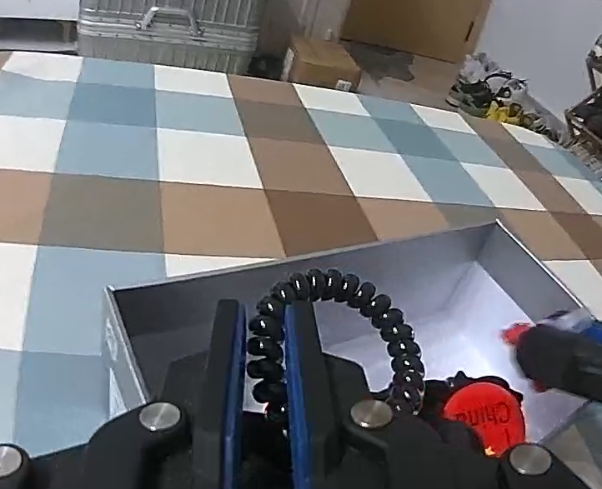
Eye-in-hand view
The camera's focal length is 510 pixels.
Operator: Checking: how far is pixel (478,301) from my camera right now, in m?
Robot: Roughly 0.247 m.
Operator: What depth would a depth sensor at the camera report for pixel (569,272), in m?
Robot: It's about 0.344 m away.
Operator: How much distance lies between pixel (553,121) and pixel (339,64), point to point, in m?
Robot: Roughly 0.946 m.
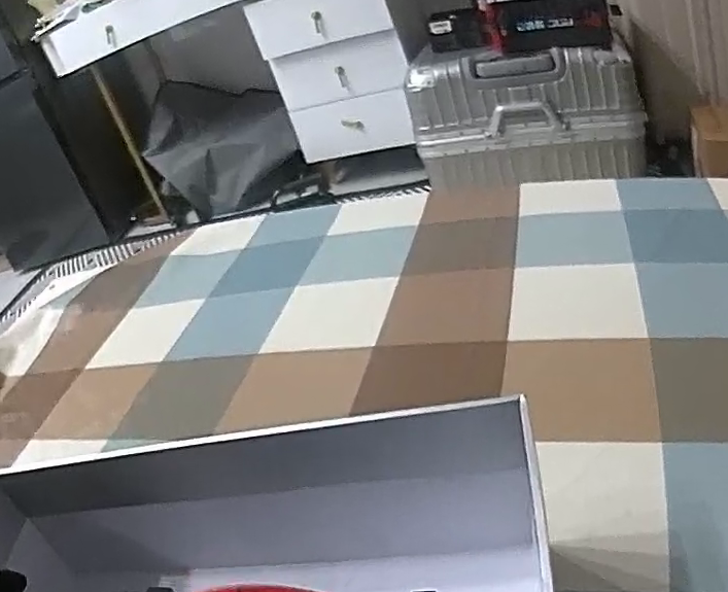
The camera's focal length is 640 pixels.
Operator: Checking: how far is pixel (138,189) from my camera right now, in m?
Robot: Roughly 2.002 m.
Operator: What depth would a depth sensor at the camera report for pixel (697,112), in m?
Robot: It's about 1.197 m away.
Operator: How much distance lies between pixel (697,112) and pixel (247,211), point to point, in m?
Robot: Roughly 1.187 m.
